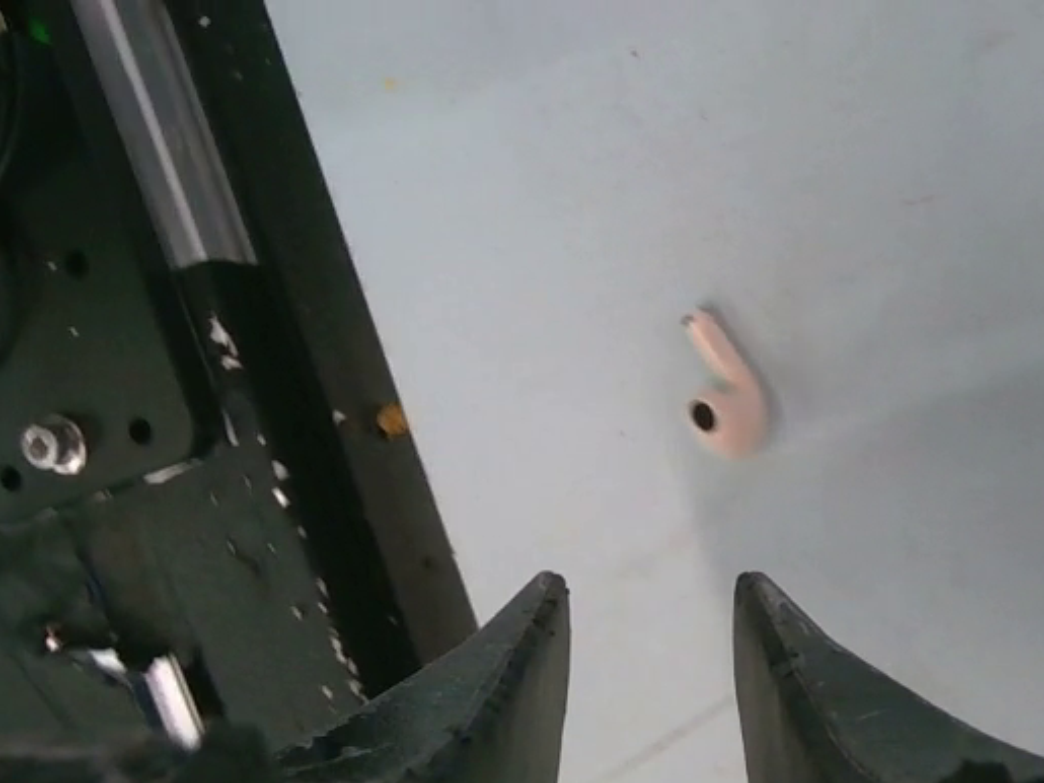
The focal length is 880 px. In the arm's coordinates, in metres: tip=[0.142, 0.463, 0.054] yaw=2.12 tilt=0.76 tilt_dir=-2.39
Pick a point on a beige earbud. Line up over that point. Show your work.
Beige earbud: pixel (724, 414)
Where the gripper would land: (690, 539)
Gap right in the image ≈ 0.008 m
Gap up in the image ≈ 0.028 m
Image right, in the arm's axes = (cos(yaw), sin(yaw)) = (cos(2.12), sin(2.12)) = (-0.522, 0.853)
Image up, in the arm's axes = (-sin(yaw), cos(yaw)) = (-0.853, -0.522)
Move = gap right * image right + gap up * image up = 0.008 * (-0.522, 0.853) + 0.028 * (-0.853, -0.522) = (-0.028, -0.008) m
Goal = tip + move = (0.142, 0.463) + (-0.028, -0.008) = (0.114, 0.455) m
Length of the move = sqrt((-0.028)^2 + (-0.008)^2) = 0.029 m
Lined up to begin with (within 0.02 m)? 0.029 >= 0.02, so no
